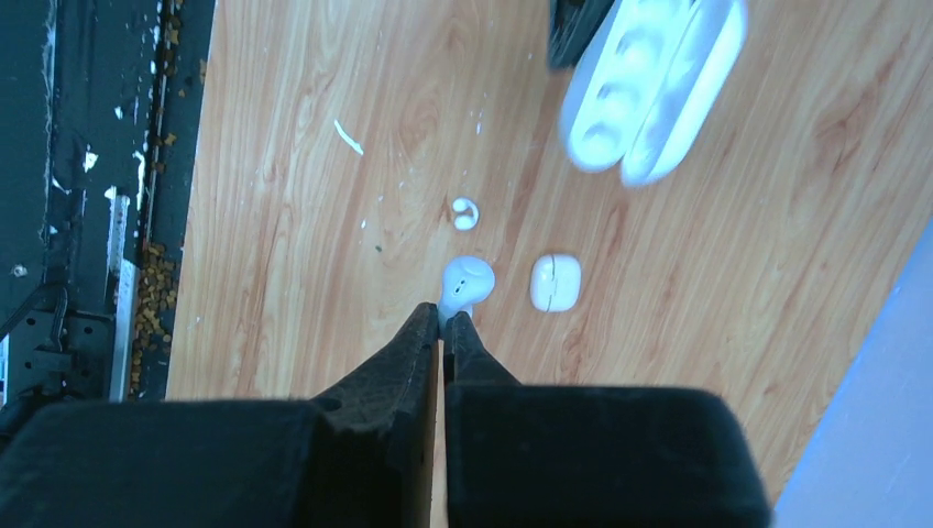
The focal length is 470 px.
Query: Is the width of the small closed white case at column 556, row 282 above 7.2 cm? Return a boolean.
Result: False
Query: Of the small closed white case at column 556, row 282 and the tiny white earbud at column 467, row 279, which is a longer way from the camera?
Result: It's the small closed white case.
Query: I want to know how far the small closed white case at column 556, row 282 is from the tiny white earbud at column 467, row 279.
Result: That's roughly 11.6 in.
